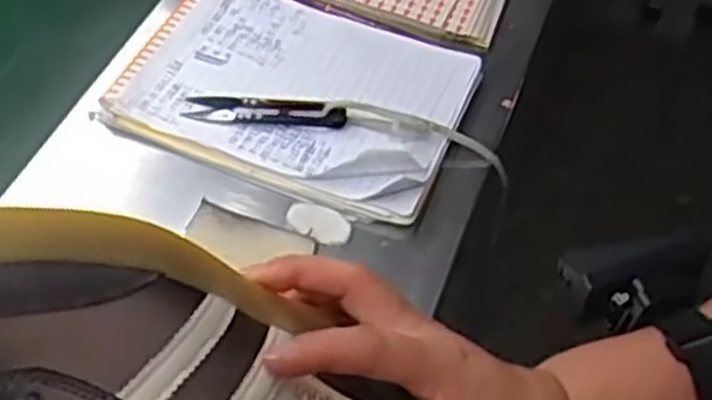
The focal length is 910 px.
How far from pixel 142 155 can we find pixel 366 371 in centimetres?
29.0

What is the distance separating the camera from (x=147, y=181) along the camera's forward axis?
22.61 inches

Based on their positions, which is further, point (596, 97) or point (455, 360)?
point (596, 97)

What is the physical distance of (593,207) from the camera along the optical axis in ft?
4.797

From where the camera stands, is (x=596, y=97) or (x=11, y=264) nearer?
(x=11, y=264)

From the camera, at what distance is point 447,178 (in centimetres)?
58.4

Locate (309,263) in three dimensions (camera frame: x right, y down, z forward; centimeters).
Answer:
(-1.9, 2.6, 36.8)

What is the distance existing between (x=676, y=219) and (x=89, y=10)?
110.8 cm

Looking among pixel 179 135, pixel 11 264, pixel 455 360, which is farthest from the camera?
pixel 179 135

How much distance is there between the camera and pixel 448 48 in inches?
25.04

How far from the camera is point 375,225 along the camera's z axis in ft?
1.810

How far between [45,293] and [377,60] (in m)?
0.412

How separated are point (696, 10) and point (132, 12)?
48.14 inches

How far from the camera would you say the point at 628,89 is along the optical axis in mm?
1547

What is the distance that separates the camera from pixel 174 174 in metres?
0.573

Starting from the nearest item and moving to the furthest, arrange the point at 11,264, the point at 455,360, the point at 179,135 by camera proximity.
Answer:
1. the point at 11,264
2. the point at 455,360
3. the point at 179,135

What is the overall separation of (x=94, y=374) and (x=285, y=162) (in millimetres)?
299

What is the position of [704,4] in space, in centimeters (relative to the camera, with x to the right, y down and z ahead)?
(63.2, -35.5, 160.4)

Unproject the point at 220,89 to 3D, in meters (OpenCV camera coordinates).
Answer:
(-0.089, -0.073, 0.600)

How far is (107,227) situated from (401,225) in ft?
0.907

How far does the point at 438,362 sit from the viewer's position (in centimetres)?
35.8

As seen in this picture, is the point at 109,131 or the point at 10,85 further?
the point at 10,85

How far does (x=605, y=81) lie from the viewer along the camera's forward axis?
1.526m
